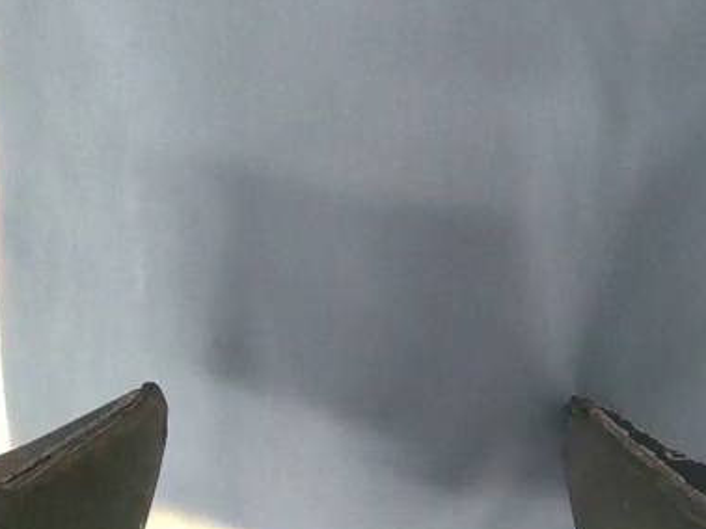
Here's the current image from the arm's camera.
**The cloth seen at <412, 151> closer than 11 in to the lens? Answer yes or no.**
yes

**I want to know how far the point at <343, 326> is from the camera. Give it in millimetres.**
around 179 mm

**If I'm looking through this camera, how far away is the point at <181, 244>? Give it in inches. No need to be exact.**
around 7 in

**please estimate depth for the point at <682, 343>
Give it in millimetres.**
around 158 mm

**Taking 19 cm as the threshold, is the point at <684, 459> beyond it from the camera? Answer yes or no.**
no

